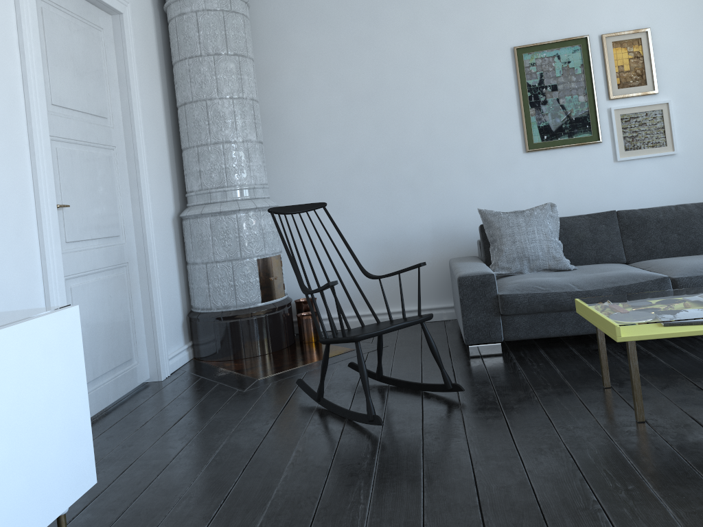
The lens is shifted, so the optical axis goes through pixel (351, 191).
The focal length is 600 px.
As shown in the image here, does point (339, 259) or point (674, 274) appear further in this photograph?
point (339, 259)

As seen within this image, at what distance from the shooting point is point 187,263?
4.39m

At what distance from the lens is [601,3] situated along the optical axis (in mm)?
4571

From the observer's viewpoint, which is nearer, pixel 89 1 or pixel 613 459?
pixel 613 459

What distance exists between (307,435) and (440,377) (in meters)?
0.90

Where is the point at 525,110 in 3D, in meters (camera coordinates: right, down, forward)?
(1.33, -0.62, 4.62)

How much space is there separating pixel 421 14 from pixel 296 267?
252 cm

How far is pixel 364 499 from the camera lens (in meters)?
1.99

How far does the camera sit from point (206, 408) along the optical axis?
124 inches

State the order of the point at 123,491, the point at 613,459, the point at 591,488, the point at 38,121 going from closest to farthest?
the point at 591,488
the point at 613,459
the point at 123,491
the point at 38,121

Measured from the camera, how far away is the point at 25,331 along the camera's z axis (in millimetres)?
1799

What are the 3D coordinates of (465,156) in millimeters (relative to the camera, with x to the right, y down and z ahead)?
(883, -273, 4671)

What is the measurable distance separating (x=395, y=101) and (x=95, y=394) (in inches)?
114

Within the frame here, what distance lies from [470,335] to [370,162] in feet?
5.65

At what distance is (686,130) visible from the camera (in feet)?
14.7

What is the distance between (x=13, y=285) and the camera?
2.59m

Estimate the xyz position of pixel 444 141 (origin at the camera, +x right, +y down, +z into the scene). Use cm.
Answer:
(72, -39, 469)

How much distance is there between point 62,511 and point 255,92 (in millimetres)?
3159

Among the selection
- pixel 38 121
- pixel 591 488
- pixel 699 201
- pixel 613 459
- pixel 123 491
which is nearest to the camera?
pixel 591 488

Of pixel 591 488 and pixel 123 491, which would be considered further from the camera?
pixel 123 491

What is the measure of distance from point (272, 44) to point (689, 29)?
317 centimetres

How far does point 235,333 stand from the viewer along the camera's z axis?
13.6ft

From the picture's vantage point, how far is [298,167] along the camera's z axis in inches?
190
